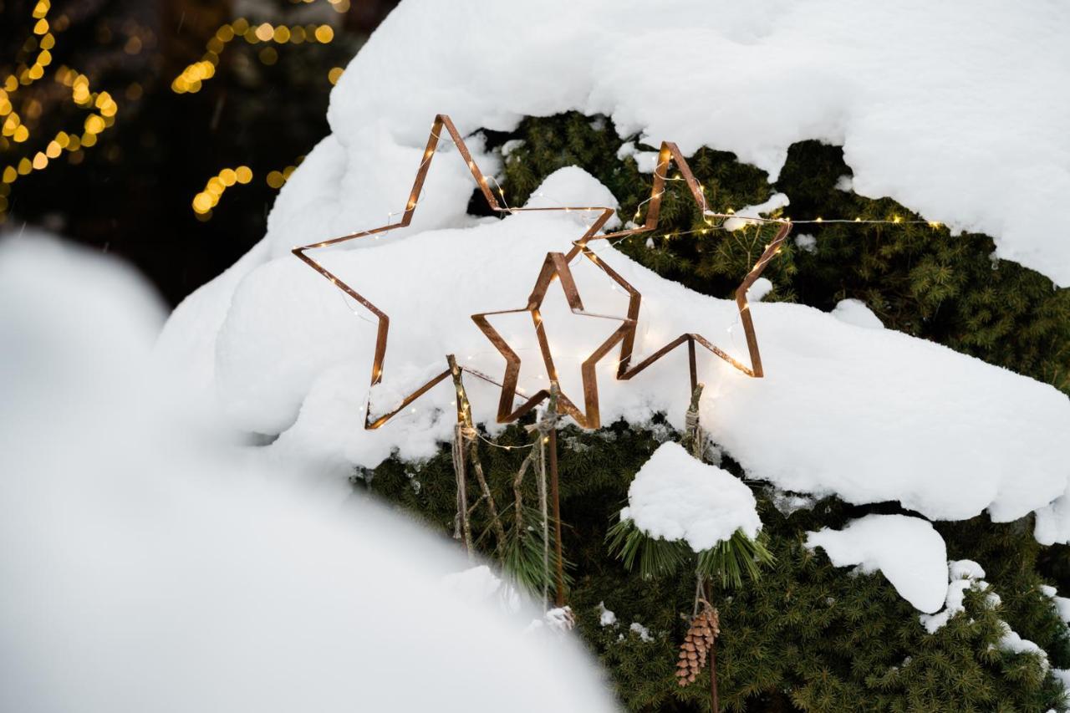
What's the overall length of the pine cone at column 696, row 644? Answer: 10.0 centimeters
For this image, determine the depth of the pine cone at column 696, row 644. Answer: 101.7 centimeters
